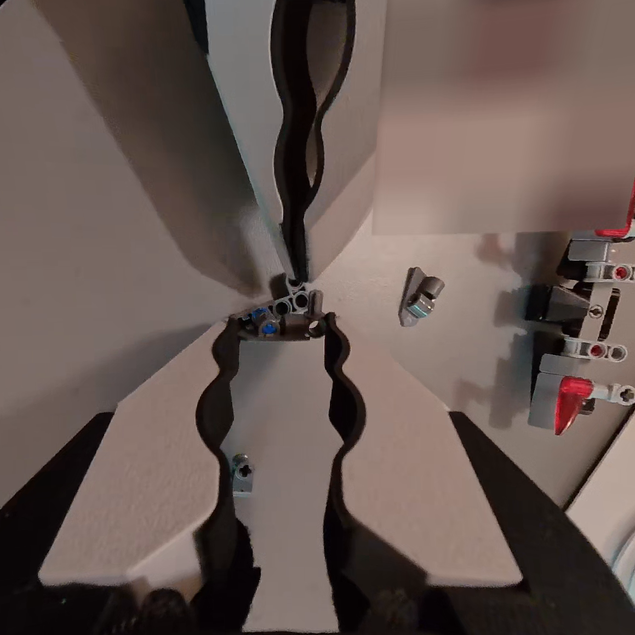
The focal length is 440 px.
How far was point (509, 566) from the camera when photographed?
6.3 centimetres

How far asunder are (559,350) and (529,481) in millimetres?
140

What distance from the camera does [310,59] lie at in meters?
0.140

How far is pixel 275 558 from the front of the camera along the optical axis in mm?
170

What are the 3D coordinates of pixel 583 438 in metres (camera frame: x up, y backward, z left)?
(-0.063, -0.227, -0.131)

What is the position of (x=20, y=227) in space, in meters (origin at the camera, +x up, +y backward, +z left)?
(0.028, -0.137, 0.095)

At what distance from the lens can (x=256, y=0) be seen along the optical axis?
106 millimetres

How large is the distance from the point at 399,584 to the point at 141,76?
0.162 meters

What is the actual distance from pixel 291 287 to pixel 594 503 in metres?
0.194

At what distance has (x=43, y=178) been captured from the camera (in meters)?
0.139

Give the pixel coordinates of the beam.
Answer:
(295, 291)

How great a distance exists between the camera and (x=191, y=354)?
0.109 m

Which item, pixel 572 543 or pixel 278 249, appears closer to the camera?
pixel 572 543

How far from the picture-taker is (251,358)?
16.6 centimetres

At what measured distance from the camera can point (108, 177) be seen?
0.481 ft

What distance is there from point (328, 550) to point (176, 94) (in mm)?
181
